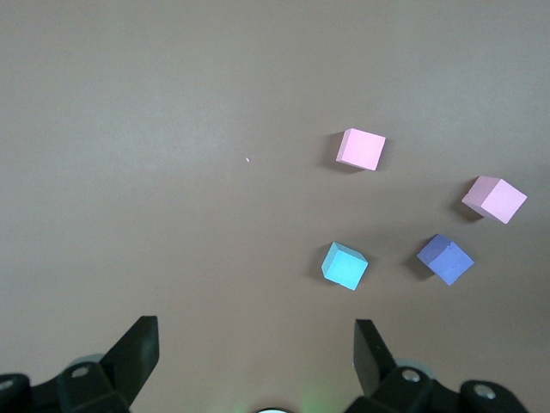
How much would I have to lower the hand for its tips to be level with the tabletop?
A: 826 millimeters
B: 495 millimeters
B

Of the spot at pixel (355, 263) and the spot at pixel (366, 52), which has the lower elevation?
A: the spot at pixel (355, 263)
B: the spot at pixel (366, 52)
B

